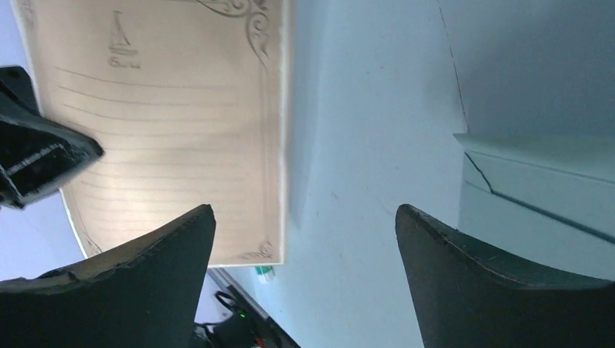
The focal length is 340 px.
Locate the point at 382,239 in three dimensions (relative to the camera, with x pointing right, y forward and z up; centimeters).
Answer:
(5.0, 22.5, -4.4)

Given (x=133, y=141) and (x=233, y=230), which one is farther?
(x=233, y=230)

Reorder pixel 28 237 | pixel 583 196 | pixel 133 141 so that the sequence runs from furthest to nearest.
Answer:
1. pixel 28 237
2. pixel 133 141
3. pixel 583 196

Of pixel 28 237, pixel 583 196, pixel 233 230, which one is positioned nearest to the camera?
pixel 583 196

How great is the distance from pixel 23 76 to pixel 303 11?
0.755 ft

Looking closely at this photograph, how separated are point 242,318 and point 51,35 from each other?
1.610ft

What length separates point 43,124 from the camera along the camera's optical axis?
0.748 feet

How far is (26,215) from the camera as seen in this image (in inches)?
24.56

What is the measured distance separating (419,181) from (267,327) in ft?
1.389

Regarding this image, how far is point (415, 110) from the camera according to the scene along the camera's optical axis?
17.0cm

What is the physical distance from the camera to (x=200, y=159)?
0.240m

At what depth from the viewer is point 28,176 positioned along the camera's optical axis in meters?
0.246

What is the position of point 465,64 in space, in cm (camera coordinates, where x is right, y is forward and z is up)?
(6.7, 14.1, 4.7)

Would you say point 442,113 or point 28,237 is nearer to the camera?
point 442,113

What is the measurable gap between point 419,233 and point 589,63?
77mm

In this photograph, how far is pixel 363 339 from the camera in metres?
0.290

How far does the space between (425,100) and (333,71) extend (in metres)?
0.070

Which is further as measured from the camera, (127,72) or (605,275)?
(127,72)

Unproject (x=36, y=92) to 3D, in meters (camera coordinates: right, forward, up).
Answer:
(-0.184, 0.224, 0.056)

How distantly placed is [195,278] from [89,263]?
0.044 m

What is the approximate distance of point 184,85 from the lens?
0.214m

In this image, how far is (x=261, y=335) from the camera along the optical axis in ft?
1.753

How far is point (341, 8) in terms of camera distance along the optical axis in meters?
0.189
